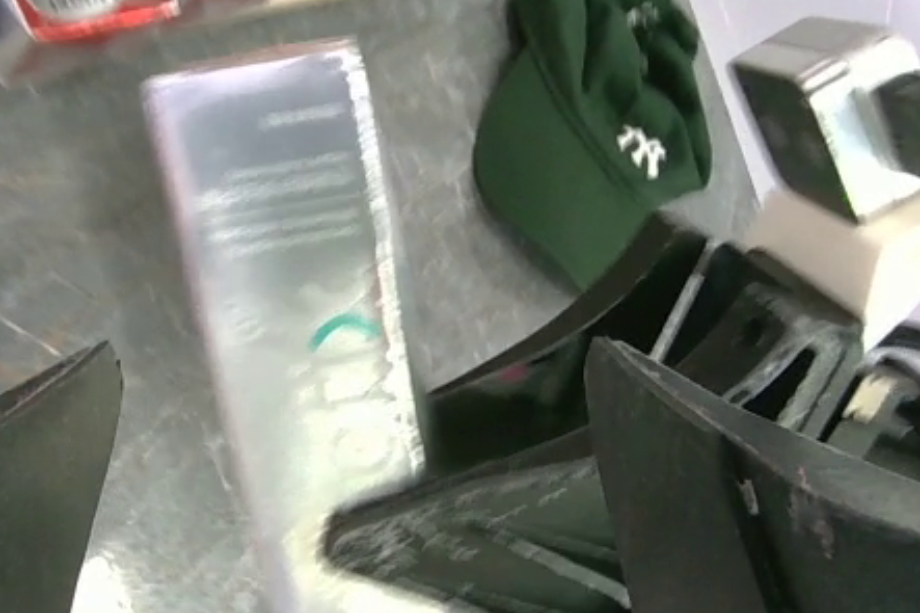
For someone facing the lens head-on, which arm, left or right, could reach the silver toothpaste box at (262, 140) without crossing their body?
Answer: right
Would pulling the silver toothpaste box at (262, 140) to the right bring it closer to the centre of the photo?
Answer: yes
